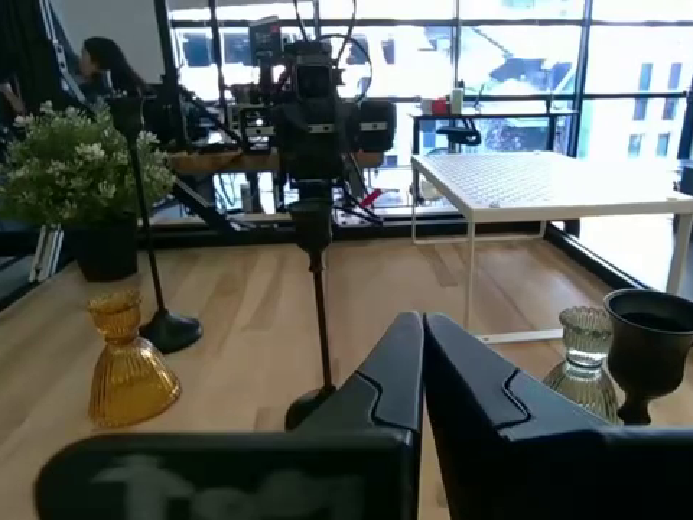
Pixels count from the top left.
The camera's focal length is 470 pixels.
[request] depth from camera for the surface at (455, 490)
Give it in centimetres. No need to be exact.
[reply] About 8 cm from the camera.
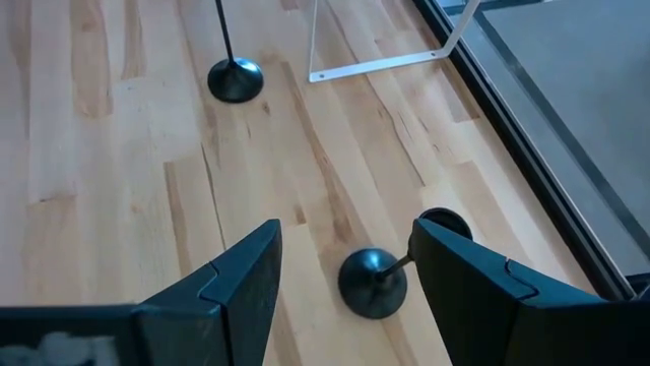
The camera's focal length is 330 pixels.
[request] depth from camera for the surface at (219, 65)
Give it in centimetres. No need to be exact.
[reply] About 41 cm from the camera.
